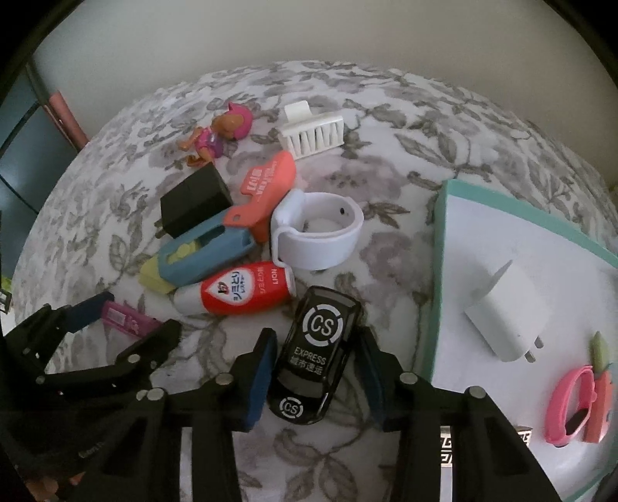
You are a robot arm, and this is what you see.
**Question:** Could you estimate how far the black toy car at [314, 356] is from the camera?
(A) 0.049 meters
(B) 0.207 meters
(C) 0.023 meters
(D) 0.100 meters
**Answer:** D

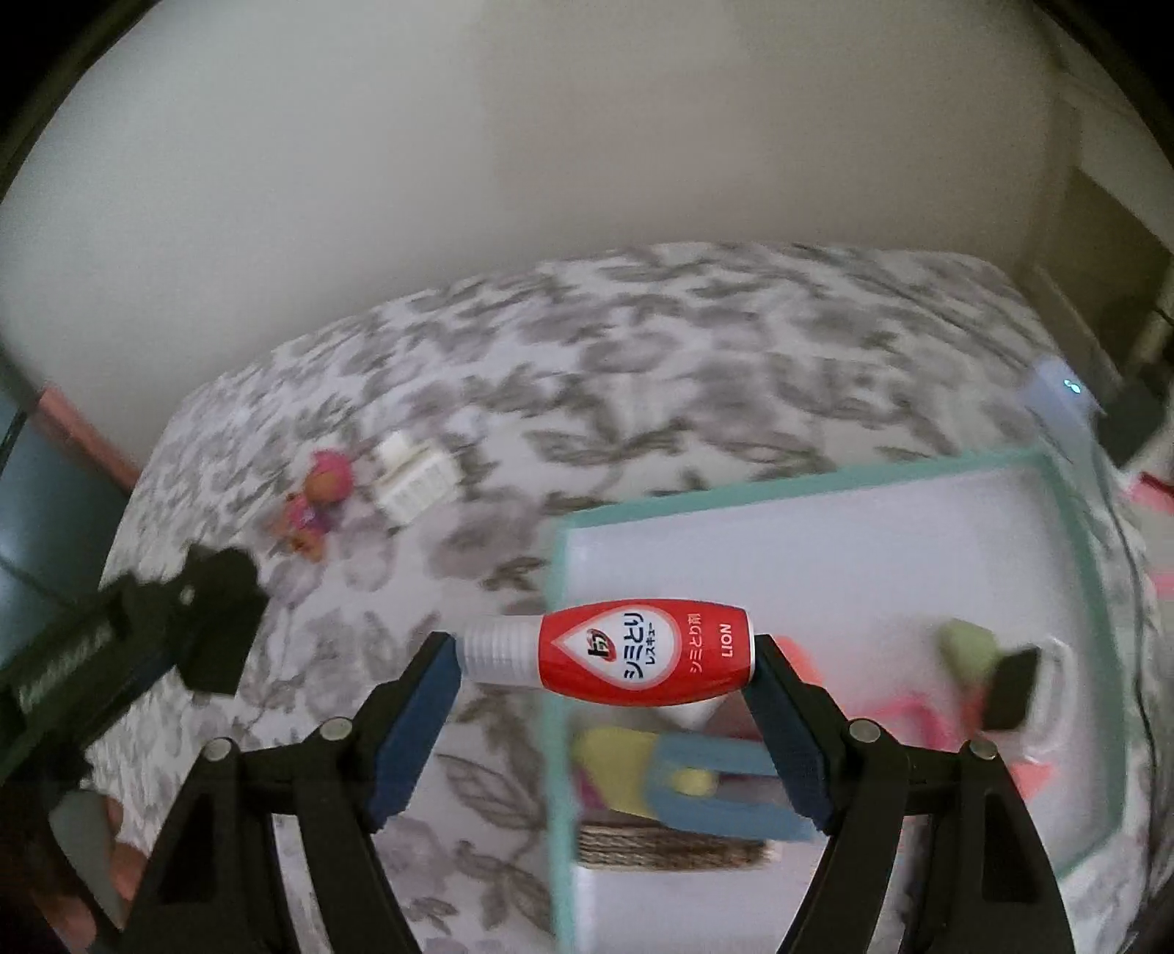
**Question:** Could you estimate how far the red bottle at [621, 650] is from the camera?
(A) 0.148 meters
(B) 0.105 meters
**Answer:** B

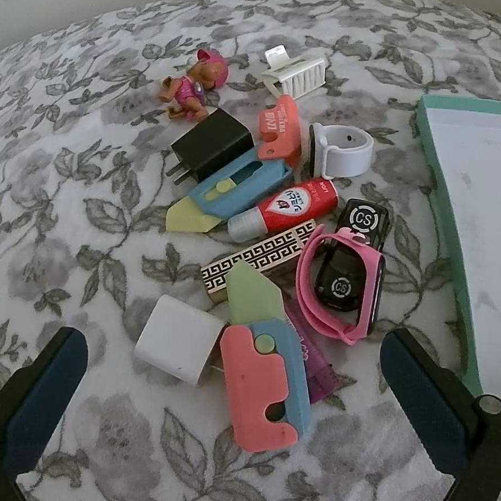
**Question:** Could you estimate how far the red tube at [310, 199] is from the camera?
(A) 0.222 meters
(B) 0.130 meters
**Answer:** A

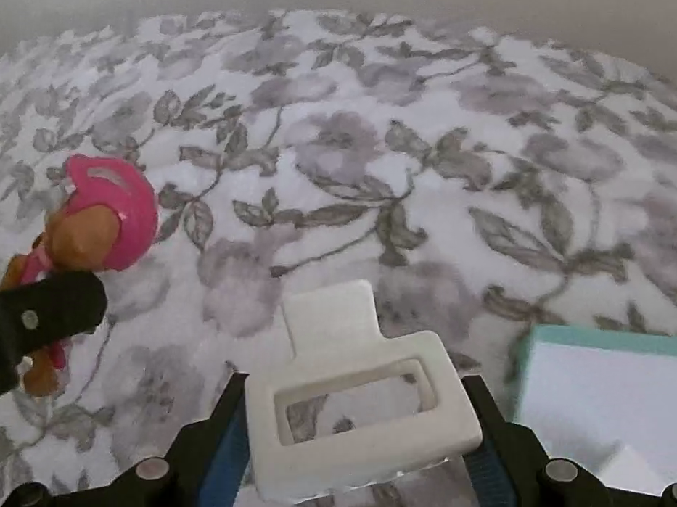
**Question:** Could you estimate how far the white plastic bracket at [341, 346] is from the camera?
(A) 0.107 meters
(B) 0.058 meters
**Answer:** A

